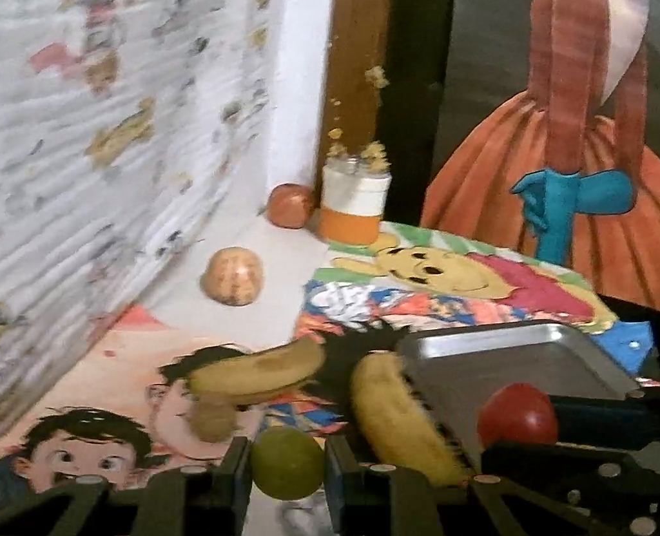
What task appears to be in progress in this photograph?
Picking up a round object
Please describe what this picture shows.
A dark gripper is positioned at a round green item on a surface with cartoon prints, where banana-shaped items, other round items and a metal tray are also visible.
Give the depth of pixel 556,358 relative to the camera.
Approximately 15.6 inches
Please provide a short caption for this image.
A gripper at work among colourful produce and cartoon prints.
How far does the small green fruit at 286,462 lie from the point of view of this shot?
Approximately 5.3 inches
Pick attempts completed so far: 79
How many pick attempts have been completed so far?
A total of 79 pick attempts have been completed so far.
